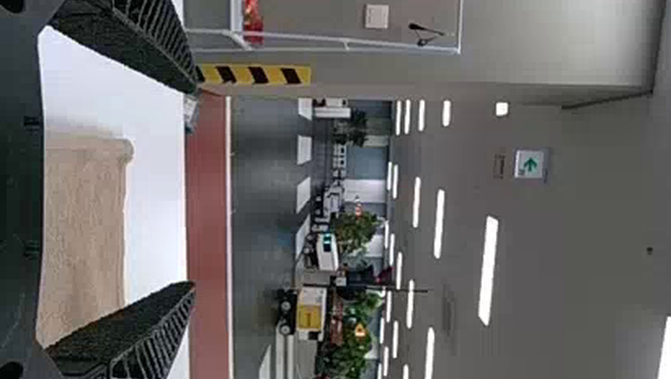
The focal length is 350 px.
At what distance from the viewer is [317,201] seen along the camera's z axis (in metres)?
10.047

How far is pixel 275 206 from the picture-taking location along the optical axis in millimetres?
5020

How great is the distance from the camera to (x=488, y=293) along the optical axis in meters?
4.096

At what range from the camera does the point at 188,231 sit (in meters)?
2.412

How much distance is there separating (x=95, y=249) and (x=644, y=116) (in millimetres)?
2600

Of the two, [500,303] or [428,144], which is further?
[428,144]

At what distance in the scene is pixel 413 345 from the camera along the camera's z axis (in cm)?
843.9

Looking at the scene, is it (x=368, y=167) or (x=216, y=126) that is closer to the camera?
(x=216, y=126)

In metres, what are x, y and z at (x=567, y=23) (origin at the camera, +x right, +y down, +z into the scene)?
(1.262, -0.903, 1.881)

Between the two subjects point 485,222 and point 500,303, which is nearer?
point 500,303

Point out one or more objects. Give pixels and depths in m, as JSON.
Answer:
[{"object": "green arrow", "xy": [529, 164], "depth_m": 2.909}]

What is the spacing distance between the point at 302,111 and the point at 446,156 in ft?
9.716

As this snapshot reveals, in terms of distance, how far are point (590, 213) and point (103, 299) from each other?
284.3 centimetres

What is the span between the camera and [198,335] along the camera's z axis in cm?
263.6

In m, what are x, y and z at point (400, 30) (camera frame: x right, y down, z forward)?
(0.365, -0.888, 1.951)

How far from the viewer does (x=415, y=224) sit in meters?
8.779

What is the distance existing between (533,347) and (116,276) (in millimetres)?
3597

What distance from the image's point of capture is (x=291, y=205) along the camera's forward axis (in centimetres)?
625.2
